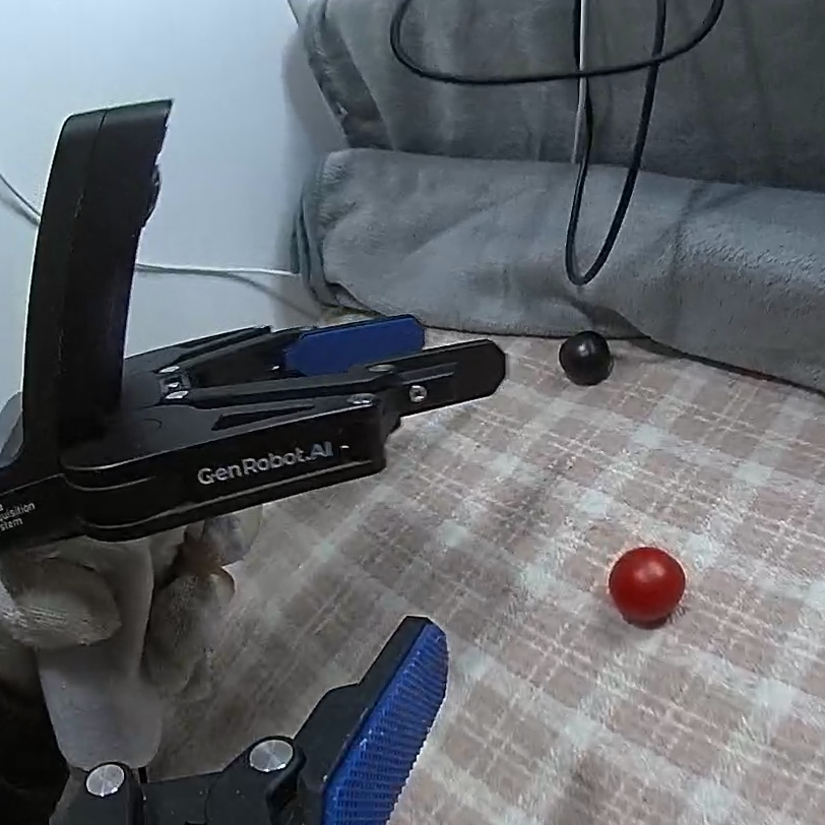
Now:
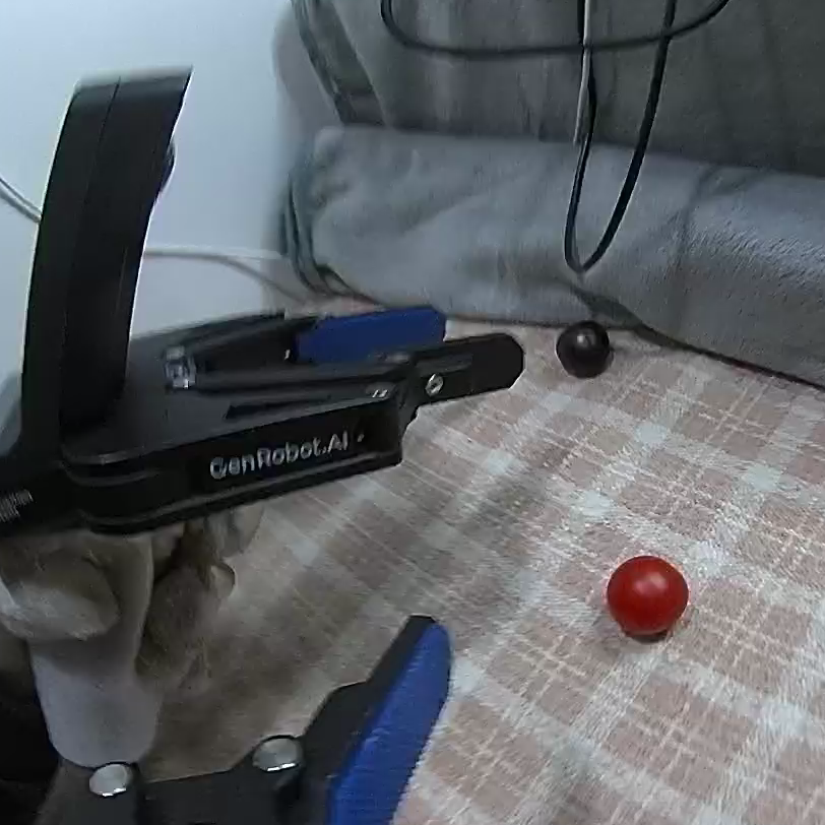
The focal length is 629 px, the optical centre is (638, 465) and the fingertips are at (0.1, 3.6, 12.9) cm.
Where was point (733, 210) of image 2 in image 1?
[722, 223]
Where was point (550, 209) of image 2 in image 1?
[550, 226]
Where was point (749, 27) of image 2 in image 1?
[734, 49]
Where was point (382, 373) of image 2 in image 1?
[365, 382]
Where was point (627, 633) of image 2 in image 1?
[628, 620]
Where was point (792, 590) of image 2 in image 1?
[784, 578]
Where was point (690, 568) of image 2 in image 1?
[687, 559]
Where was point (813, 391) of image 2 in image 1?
[802, 392]
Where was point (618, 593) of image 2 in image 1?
[619, 583]
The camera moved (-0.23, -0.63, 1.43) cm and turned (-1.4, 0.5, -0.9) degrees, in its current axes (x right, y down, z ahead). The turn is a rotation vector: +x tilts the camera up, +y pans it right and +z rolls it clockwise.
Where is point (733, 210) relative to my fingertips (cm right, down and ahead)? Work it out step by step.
Match in image 1: (722, 223)
Lens distortion: noticeable, but triangulation still works here
With the camera's turn undone = (722, 223) rotated by (1.4, -0.5, 0.9) degrees = (721, 207)
Parallax in x = 721 - 733 = -12 px
Pixels from centre = 721 - 638 = 83 px
Depth = (focal length · move right - pixels from centre · move ahead) / parallax = (629 · (-0.23) - 83 · 1.43) / (-12) = (-144.67 - 118.69) / (-12) = -263.36 / (-12) = 21.9 cm
Right of the camera ≈ 3.5 cm
Down from the camera ≈ -9.5 cm
From the fingertips = (right, down, depth) - fingertips = (3.5, -9.5, 21.9) - (0.1, 3.6, 12.9) = (3.4, -13.1, 9.0) cm
Between the fingers? no
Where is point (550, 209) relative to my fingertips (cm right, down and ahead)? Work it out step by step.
Match in image 1: (550, 226)
Lens distortion: too large to triangulate
Depth ≈ 26.9 cm
Right of the camera ≈ -4.1 cm
Down from the camera ≈ -11.7 cm
From the fingertips = (right, down, depth) - fingertips = (-4.1, -11.7, 26.9) - (0.1, 3.6, 12.9) = (-4.2, -15.3, 14.0) cm
Between the fingers? no
